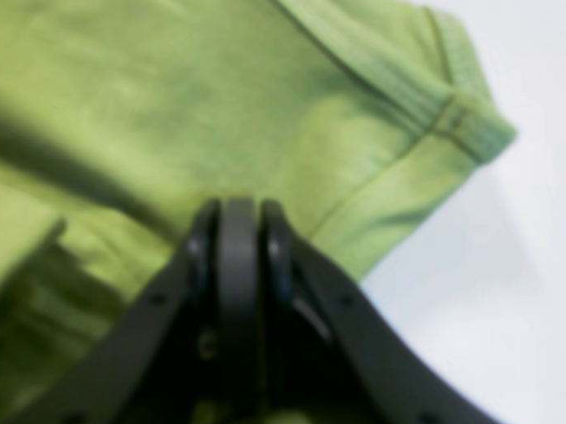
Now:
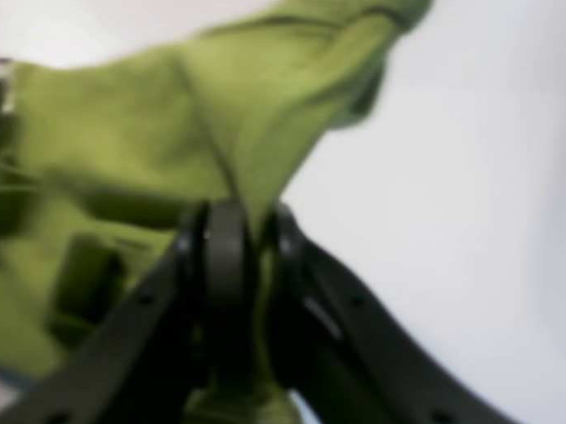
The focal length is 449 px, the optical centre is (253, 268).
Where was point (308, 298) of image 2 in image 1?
on the gripper
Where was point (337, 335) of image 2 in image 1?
on the gripper
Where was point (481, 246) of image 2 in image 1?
out of view
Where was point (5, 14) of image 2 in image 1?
out of view
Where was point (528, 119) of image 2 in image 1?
out of view
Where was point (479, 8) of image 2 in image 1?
out of view
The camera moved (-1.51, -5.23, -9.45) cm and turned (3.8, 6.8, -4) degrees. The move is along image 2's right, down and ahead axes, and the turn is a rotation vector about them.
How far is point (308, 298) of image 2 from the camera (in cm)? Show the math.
Match in image 1: it moves with the camera, so can't triangulate
Depth by eye: about 8.9 cm
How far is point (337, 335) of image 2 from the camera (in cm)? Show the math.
Match in image 1: it moves with the camera, so can't triangulate
Depth by eye: about 7.8 cm
